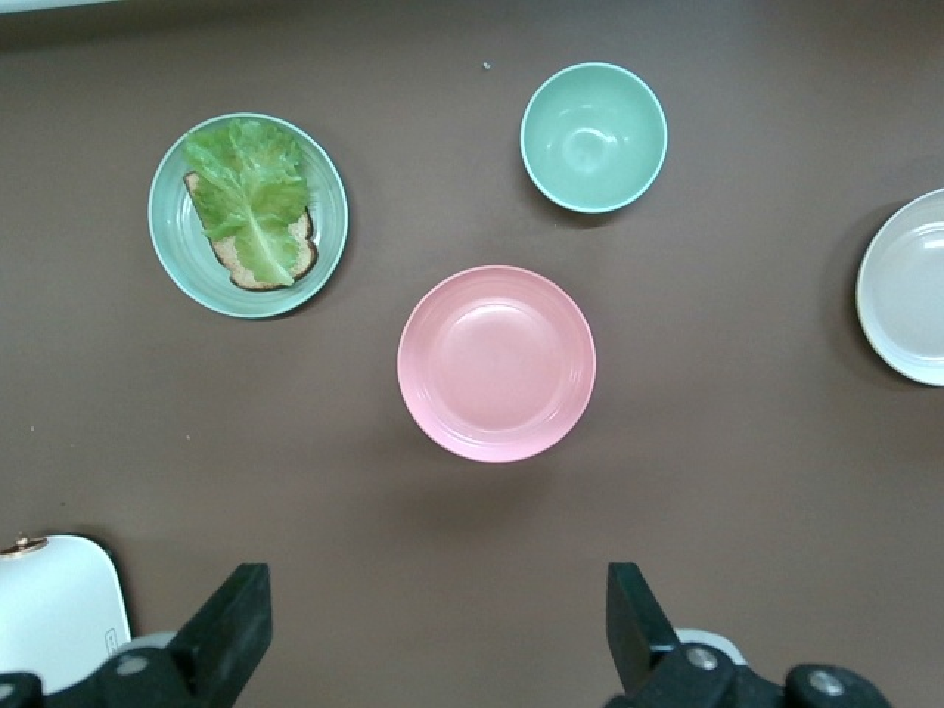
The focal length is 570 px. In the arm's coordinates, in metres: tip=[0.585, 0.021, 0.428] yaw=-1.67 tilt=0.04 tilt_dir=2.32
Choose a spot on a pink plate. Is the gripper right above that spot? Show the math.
Pink plate: at (496, 360)
Going straight down, the gripper lands at: (478, 371)
Offset right in the image ≈ 0.018 m
Offset up in the image ≈ 0.011 m
Image right, in the arm's axes = (cos(yaw), sin(yaw)) = (cos(-1.67), sin(-1.67)) = (-0.099, -0.995)
Image up, in the arm's axes = (-sin(yaw), cos(yaw)) = (0.995, -0.099)
Move = offset right × image right + offset up × image up = 0.018 × (-0.099, -0.995) + 0.011 × (0.995, -0.099) = (0.009, -0.019) m
New position = tip + move = (0.585, 0.021) + (0.009, -0.019) = (0.594, 0.002) m
Length of the move = √(0.009² + (-0.019)²) = 0.021 m
Lined up (within 0.02 m)? 0.021 ≥ 0.02, so no
